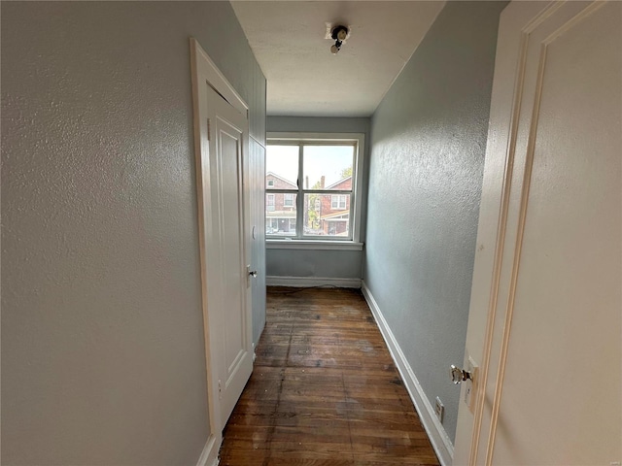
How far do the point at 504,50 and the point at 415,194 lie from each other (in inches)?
48.3

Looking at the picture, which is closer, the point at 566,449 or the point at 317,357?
the point at 566,449

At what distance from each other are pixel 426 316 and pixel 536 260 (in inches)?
46.6

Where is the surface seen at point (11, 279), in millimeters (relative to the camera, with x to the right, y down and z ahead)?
(-524, 81, 491)

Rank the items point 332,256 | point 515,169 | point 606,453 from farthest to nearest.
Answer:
point 332,256, point 515,169, point 606,453

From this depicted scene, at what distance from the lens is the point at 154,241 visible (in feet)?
2.97

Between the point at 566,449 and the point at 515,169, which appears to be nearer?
the point at 566,449

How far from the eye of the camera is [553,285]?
0.61 metres

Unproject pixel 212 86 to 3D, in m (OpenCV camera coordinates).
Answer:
(-0.46, -0.68, 1.30)

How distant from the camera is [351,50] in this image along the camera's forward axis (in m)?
2.04

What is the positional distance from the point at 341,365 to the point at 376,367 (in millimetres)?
284

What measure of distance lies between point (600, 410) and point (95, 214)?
3.62ft

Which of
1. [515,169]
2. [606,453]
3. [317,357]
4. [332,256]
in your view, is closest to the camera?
[606,453]

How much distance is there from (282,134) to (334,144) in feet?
2.51

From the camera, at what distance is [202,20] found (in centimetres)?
120

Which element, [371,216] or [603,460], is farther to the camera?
[371,216]

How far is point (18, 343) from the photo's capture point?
508 mm

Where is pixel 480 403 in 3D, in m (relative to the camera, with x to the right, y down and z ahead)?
(0.52, 0.53, 0.87)

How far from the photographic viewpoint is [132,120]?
781 mm

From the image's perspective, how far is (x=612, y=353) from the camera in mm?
479

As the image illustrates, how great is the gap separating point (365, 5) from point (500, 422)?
1927 millimetres

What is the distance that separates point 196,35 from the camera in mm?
1145

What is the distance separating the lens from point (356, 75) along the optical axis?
2.46 m
